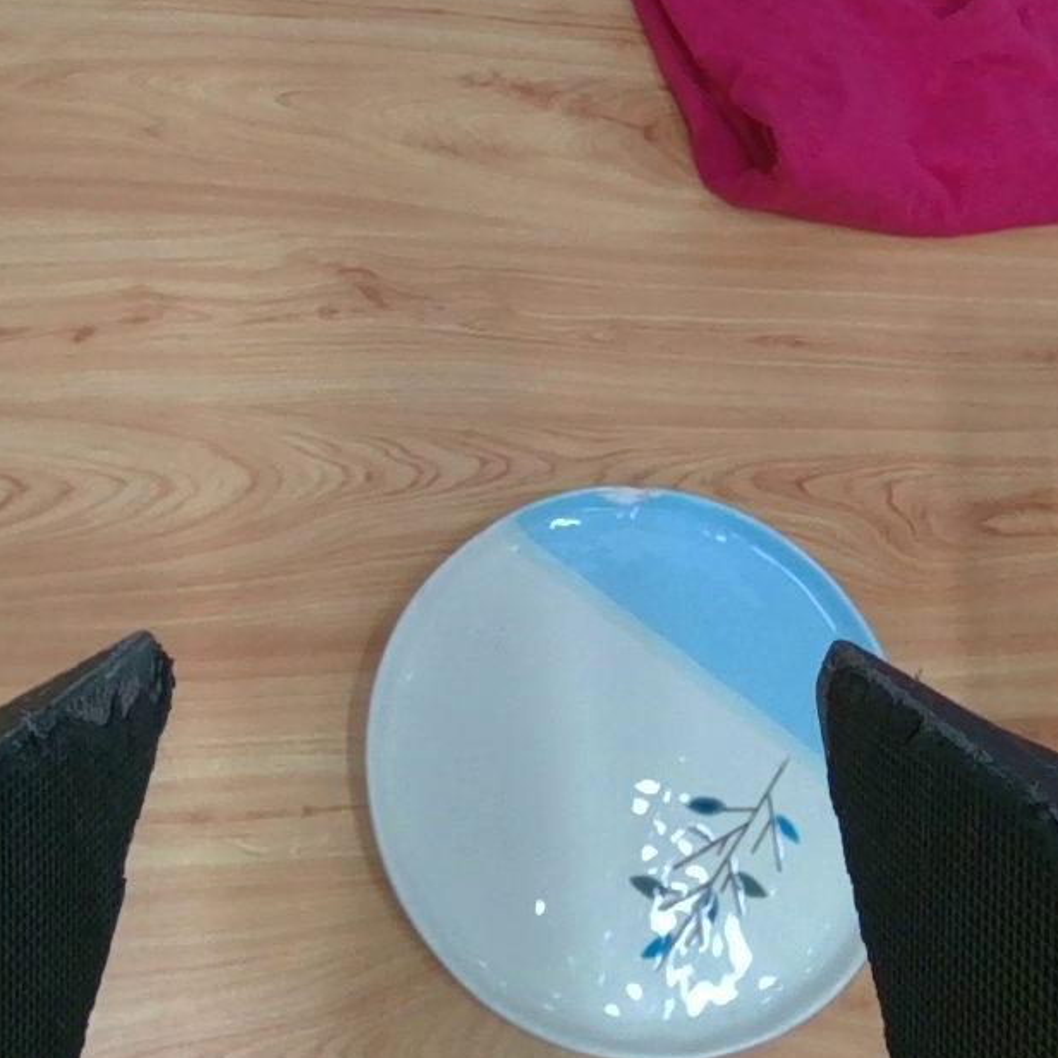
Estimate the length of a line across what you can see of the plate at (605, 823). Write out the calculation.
Real size ≈ 20.6 cm
Opposite edges: (607, 1056), (629, 490)
Size in the image = √((629 - 607)² + (1056 - 490)²) = 566 px
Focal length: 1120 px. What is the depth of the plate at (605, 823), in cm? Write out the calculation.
Depth = focal length · real size / size in the image = 1120 · 20.6 / 566 = 40.8 cm
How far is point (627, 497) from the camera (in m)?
0.442
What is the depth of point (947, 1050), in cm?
10.6
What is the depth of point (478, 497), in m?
0.444
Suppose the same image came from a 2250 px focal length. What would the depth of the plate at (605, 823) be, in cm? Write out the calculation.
Depth = focal length · real size / size in the image = 2250 · 20.6 / 566 = 81.9 cm
